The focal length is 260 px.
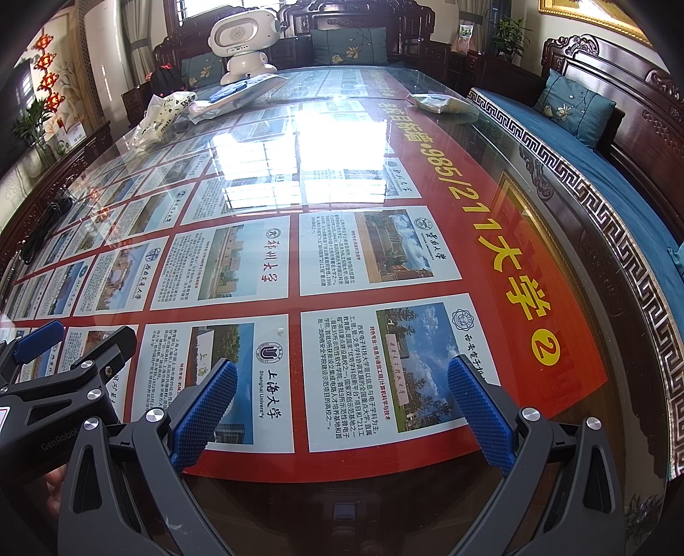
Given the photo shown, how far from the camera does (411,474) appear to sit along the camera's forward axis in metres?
0.087

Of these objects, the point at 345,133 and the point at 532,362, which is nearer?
the point at 532,362

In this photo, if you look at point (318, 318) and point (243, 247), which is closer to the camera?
point (318, 318)

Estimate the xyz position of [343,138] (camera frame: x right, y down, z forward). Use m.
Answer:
(0.004, -0.167, 0.264)

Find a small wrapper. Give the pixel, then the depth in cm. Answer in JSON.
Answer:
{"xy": [440, 103], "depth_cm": 32.6}

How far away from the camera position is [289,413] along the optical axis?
0.106m

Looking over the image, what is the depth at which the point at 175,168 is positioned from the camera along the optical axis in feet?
0.835

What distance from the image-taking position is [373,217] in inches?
7.05

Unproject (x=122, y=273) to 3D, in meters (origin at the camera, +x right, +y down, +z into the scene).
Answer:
(-0.177, -0.010, 0.158)

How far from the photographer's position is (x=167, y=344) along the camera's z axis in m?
0.125

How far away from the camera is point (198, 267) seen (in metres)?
0.158

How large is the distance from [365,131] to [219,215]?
7.99 inches

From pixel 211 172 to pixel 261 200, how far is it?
99 mm

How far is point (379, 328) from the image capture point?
0.425ft

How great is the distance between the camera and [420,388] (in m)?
0.111

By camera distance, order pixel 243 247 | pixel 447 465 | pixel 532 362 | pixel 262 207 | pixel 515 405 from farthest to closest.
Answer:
pixel 262 207 > pixel 243 247 > pixel 532 362 > pixel 447 465 > pixel 515 405

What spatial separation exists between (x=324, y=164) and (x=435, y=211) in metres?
0.112

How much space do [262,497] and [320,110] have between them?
1.452 feet
